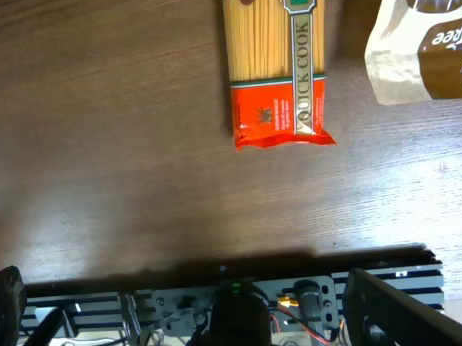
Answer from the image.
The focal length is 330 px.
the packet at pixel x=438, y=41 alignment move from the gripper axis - right by 20 cm and up by 6 cm
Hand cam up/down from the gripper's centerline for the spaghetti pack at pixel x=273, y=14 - up
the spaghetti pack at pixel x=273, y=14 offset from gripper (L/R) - right by 7 cm
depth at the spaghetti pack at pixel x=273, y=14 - 26 cm
